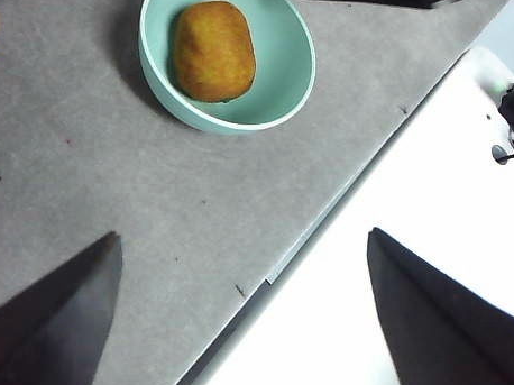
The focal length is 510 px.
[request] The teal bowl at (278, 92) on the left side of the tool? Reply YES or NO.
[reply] NO
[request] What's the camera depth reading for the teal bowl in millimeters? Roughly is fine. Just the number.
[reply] 351
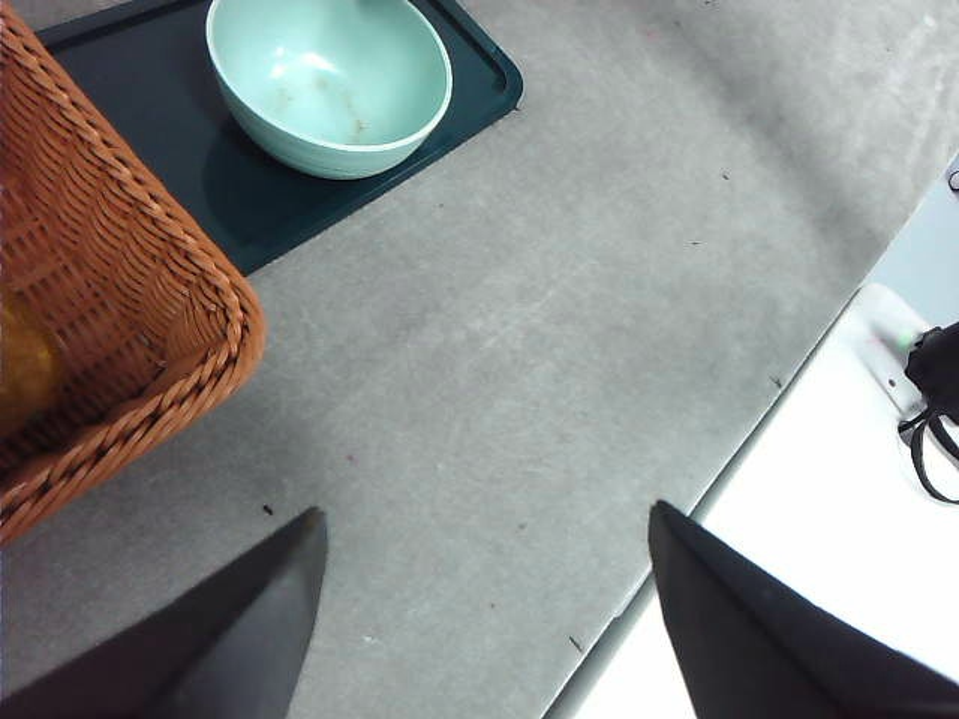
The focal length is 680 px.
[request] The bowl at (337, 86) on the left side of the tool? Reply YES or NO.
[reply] YES
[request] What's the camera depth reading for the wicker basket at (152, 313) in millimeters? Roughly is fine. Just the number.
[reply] 294
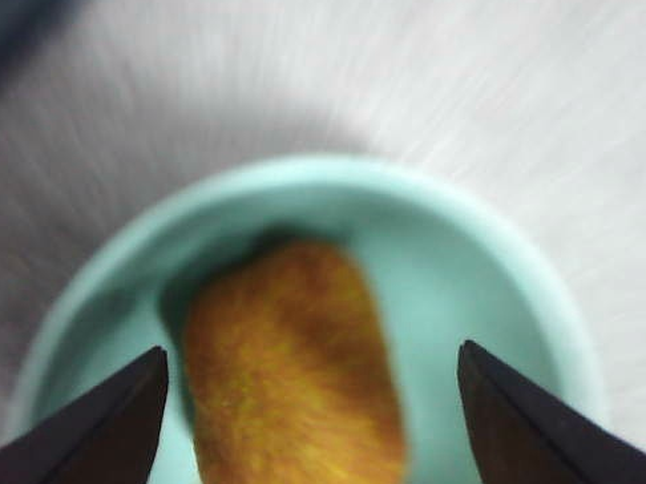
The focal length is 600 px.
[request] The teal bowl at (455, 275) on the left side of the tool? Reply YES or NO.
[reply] NO
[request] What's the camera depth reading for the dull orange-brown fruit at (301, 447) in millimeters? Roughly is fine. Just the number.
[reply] 130
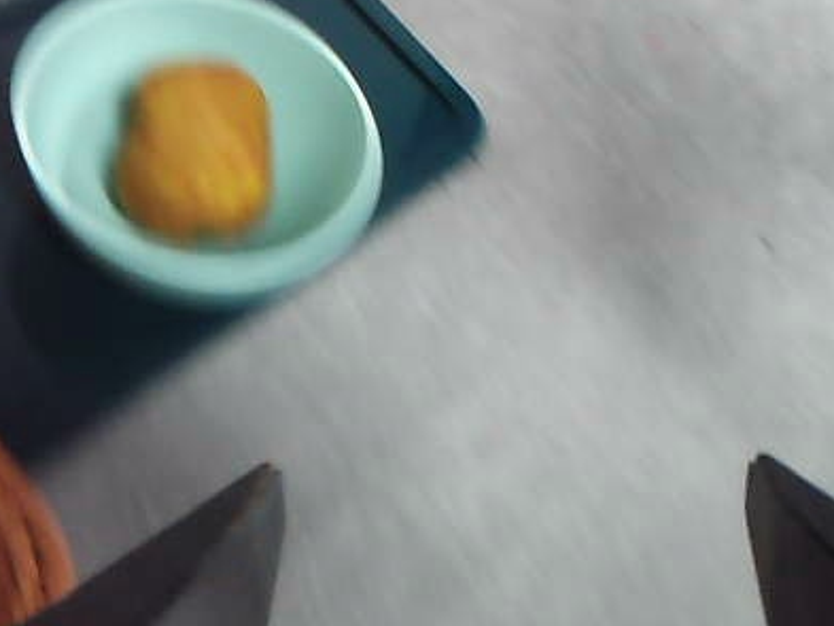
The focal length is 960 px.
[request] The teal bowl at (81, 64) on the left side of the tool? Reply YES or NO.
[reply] YES
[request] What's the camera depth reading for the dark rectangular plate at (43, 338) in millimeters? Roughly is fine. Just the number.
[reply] 334
